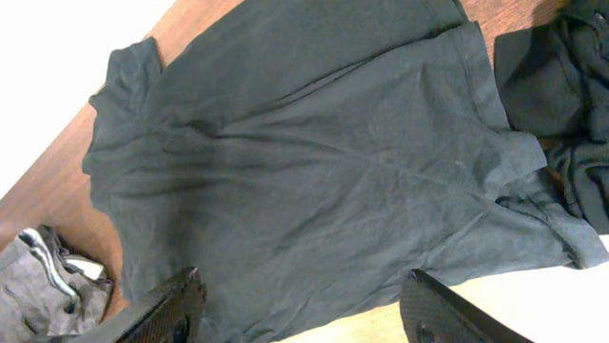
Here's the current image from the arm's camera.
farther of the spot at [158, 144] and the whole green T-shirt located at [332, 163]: the spot at [158, 144]
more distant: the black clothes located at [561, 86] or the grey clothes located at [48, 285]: the grey clothes
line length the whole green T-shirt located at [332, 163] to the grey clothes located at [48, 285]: 60.6 cm
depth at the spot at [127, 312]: 6.4 cm
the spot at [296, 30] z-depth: 43.4 cm
